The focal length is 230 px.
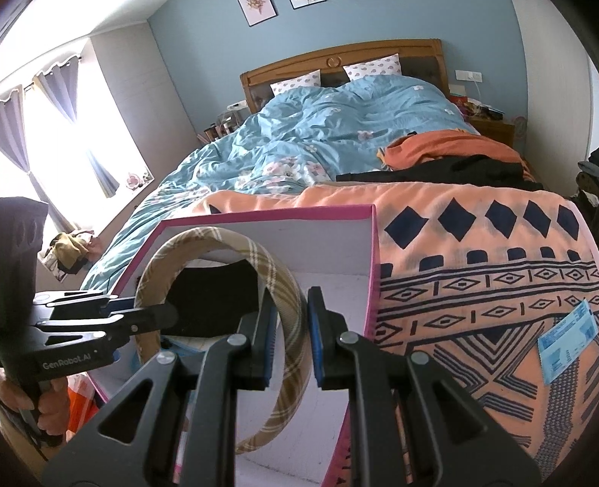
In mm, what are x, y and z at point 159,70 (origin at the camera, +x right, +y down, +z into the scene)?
(-1548, -1921, 1708)

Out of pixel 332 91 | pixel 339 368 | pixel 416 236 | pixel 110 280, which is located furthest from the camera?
pixel 332 91

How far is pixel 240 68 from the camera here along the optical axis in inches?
66.77

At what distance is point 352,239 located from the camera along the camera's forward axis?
0.217m

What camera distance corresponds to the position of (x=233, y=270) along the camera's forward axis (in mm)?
288

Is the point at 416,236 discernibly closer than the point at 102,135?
Yes

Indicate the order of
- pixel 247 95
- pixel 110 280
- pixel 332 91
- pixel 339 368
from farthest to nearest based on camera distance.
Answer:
pixel 247 95 > pixel 332 91 > pixel 110 280 > pixel 339 368

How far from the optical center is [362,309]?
0.233 metres

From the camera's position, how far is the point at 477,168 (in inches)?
15.14

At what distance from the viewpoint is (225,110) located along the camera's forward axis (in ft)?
6.858

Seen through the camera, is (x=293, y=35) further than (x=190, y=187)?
Yes

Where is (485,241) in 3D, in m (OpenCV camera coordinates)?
(0.241, -0.001, 0.231)

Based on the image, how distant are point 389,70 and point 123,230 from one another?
185.7cm

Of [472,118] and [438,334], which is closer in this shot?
[438,334]

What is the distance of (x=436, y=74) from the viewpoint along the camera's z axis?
1.141 metres

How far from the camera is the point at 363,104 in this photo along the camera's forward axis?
114.3 cm

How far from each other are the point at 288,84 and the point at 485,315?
1.920 metres

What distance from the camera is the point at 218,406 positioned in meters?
0.049

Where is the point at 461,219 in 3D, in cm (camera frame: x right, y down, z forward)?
(22.6, -3.2, 26.8)

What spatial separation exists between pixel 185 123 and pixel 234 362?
2.913 m

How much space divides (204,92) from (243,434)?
2718 millimetres

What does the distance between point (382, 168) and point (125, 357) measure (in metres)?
0.772

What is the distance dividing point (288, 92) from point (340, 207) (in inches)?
67.64
